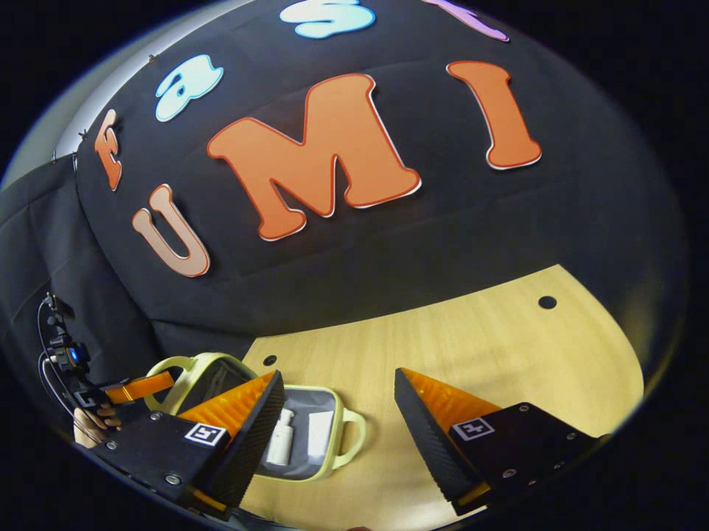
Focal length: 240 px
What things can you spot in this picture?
There are colourful letters on a dark cloth, a wooden table, a case with white items inside, black and orange gripper jaws, and another gripper at the left.
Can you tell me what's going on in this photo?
A fisheye view shows a two-jawed gripper over a wooden table near a small case, with another gripper at the left and big letters on a black backdrop behind.
Relative to the camera, is the suitcase at pixel x=300, y=442 nearer than the table at pixel x=485, y=354? Return a boolean.
true
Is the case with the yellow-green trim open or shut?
It is open, with its contents showing.
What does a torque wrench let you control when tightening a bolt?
How much turning force is applied
